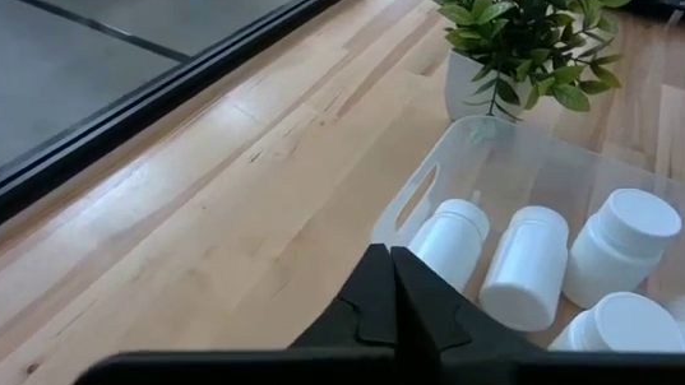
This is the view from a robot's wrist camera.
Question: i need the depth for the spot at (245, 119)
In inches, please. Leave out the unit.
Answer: 15.3

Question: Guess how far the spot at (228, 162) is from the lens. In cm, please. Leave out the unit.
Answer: 34.8

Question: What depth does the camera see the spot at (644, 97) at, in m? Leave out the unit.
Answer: 0.419

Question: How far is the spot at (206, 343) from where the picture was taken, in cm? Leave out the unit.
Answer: 24.1

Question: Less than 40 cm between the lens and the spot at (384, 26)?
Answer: No.

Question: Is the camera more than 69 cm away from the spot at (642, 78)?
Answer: No.

